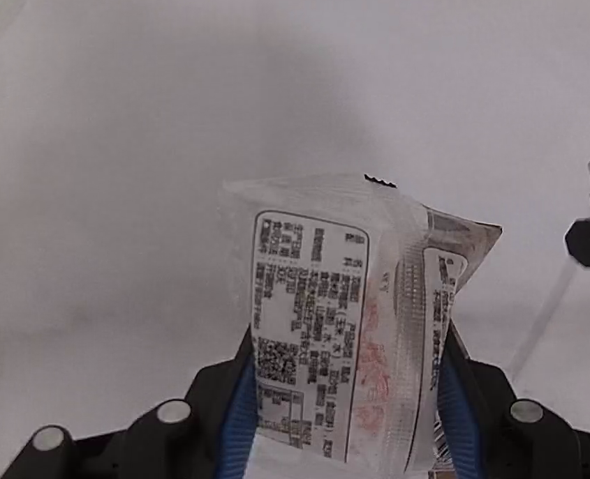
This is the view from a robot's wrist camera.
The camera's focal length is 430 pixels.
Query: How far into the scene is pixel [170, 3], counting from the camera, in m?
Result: approximately 0.283 metres
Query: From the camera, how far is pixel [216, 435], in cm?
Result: approximately 7.3 centimetres
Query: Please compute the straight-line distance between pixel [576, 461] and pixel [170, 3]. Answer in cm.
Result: approximately 34.7 centimetres
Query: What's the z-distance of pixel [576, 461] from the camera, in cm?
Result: approximately 5.3 centimetres
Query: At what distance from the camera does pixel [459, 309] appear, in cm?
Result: approximately 19.3 centimetres
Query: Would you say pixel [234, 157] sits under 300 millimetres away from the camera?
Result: yes
